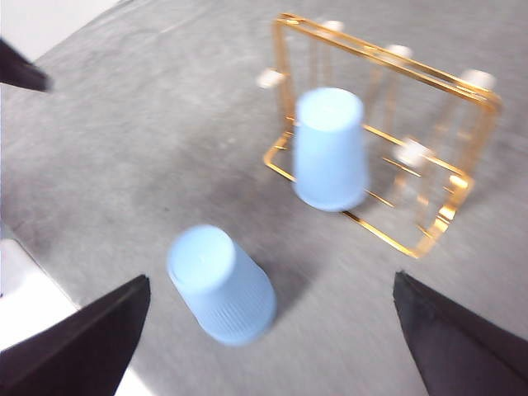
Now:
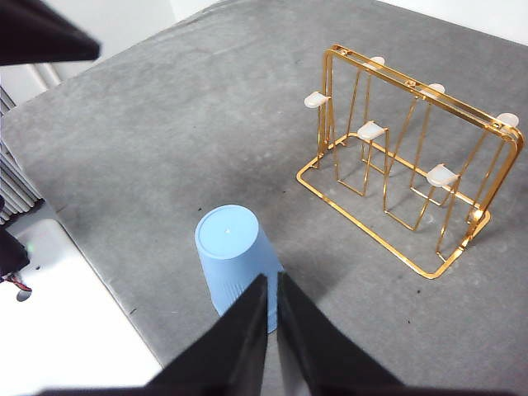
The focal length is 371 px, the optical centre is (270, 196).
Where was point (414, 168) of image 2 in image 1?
[385, 136]
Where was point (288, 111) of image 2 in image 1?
[249, 89]
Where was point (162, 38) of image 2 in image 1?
[104, 20]
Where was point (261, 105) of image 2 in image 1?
[219, 85]
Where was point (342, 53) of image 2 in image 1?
[293, 22]
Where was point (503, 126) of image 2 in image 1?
[476, 90]
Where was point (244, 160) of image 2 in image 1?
[207, 149]
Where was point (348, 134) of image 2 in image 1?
hidden
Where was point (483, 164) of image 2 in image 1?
[459, 124]
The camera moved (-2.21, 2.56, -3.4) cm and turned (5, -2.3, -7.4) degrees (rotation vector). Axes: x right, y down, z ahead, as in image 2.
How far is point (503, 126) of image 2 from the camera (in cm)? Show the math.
Match in image 1: (476, 90)
Lens distortion: small
With the camera's turn undone = (476, 90) rotated by (-5, 2.3, 7.4) degrees = (502, 150)
Shift in y = 150 - 126 = 24 px
Pixels from centre = 150 - 196 = -46 px
Depth = (focal length * move down - pixels from centre * move ahead) / shift = (371 * 2.56 - (-46) * (-3.4)) / 24 = (949.76 - 156.4) / 24 = 793.36 / 24 = 33.1 cm
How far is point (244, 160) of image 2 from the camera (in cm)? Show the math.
Match in image 1: (207, 149)
Lens distortion: small
With the camera's turn undone = (207, 149) rotated by (-5, 2.3, 7.4) degrees = (227, 175)
Shift in x = 227 - 244 = -17 px
Pixels from centre = 227 - 270 = -43 px
Depth = (focal length * move right - pixels from centre * move ahead) / shift = (371 * (-2.21) - (-43) * (-3.4)) / (-17) = (-819.91 - 146.2) / (-17) = -966.11 / (-17) = 56.8 cm
